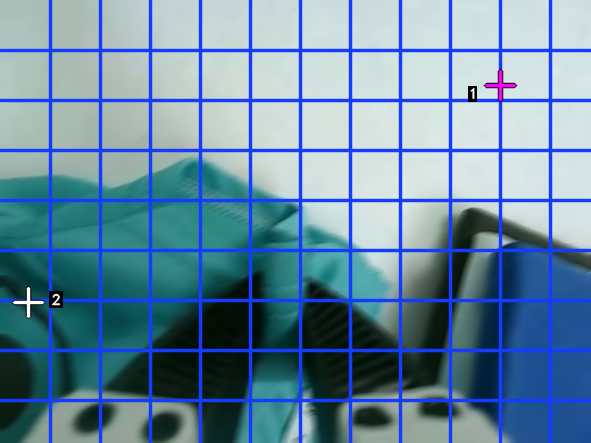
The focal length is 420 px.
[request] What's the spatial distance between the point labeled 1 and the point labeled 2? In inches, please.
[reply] 8.4 in
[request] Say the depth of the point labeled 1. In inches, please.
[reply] 7.8 in
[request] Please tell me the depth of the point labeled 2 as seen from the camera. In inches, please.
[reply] 5.4 in
